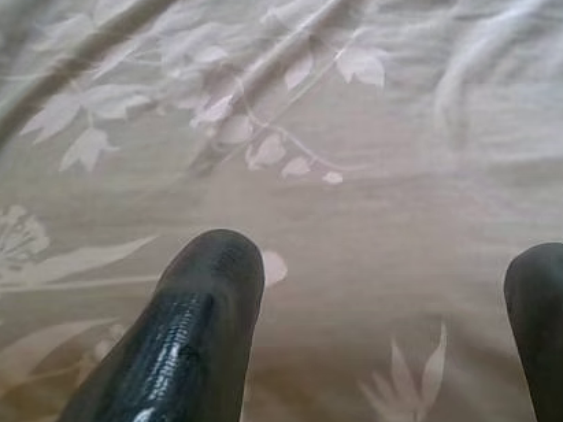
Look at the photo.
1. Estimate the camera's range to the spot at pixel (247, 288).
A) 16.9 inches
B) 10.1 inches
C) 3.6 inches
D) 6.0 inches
C)
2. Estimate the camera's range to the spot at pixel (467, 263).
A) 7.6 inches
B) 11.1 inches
B)
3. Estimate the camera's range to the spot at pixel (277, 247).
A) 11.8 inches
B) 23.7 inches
A)
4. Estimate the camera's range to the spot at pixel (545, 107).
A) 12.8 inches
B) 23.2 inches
A)
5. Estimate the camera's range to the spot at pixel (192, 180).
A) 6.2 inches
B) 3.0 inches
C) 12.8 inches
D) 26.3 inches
C)
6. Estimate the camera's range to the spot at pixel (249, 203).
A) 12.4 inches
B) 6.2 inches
A)
